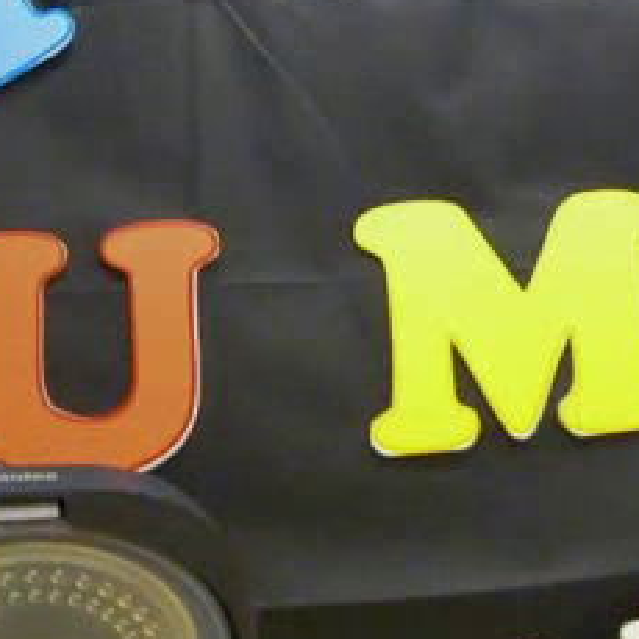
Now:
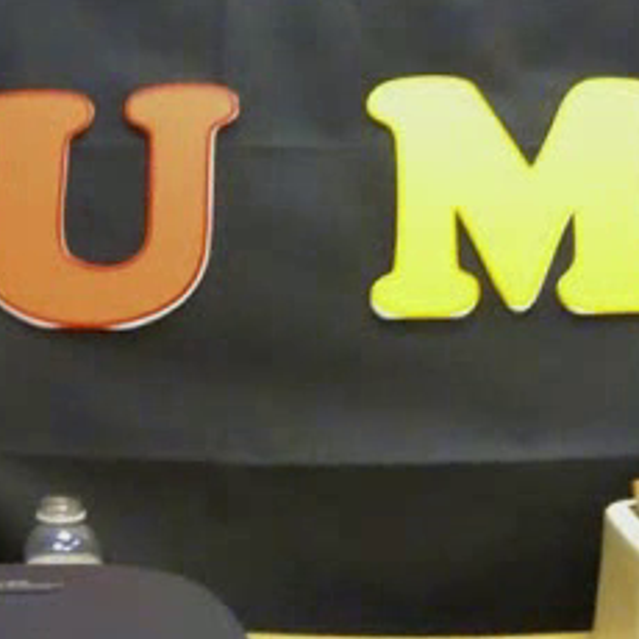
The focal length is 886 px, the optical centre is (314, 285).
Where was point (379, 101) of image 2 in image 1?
[365, 229]
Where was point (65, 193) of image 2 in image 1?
[44, 340]
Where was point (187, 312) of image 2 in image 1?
[181, 459]
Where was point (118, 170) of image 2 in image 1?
[97, 315]
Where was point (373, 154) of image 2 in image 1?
[363, 286]
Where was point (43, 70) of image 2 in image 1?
[10, 207]
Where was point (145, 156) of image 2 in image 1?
[125, 299]
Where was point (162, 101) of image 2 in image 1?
[139, 240]
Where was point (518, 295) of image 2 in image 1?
[518, 423]
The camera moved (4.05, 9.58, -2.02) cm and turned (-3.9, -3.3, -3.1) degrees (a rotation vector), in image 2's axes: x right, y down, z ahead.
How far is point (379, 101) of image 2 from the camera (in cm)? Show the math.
Same point in image 1: (365, 229)
Lens distortion: too large to triangulate
Depth ~ 88.4 cm
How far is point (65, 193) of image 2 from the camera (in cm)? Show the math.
Same point in image 1: (44, 340)
Lens distortion: too large to triangulate
Depth ~ 88.4 cm
